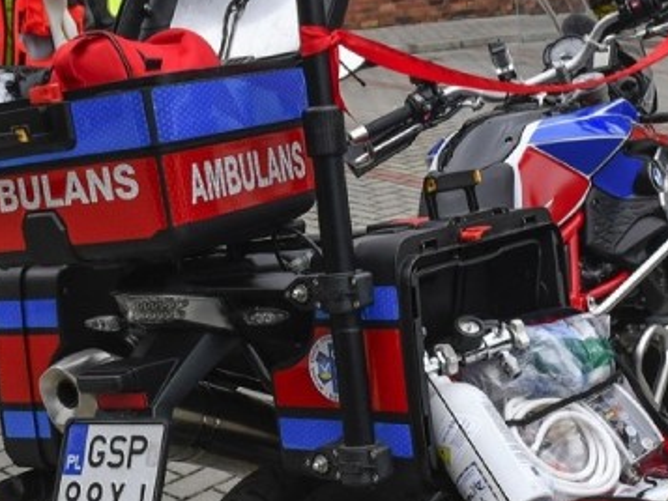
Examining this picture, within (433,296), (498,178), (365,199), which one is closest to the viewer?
(433,296)

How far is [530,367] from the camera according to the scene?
2552 millimetres

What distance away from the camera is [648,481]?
8.21ft

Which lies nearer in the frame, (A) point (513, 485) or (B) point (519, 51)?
(A) point (513, 485)

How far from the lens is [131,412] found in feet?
7.44

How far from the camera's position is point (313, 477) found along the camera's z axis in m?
2.28

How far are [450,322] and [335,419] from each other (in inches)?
16.7

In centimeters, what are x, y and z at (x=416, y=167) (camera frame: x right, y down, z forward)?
(50, -51, 831)

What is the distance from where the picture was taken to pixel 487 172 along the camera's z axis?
3107 mm

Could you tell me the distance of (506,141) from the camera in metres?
3.20

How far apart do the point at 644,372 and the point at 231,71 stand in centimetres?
166

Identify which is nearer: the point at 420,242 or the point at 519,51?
the point at 420,242

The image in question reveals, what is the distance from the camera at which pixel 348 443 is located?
7.20 feet

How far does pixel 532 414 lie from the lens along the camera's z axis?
97.8 inches

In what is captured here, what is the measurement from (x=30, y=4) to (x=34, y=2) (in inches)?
0.5

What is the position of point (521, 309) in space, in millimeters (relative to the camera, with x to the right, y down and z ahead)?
(375, 117, 2786)

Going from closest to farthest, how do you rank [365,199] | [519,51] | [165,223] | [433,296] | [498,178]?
[165,223] → [433,296] → [498,178] → [519,51] → [365,199]

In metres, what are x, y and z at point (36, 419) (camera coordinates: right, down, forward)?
(-0.55, 0.31, 2.48)

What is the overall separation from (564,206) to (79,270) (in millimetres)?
1209

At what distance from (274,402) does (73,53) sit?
727mm

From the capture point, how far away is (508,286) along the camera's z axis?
2.78 m

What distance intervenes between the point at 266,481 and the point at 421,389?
12.6 inches

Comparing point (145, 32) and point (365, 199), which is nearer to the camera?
point (145, 32)
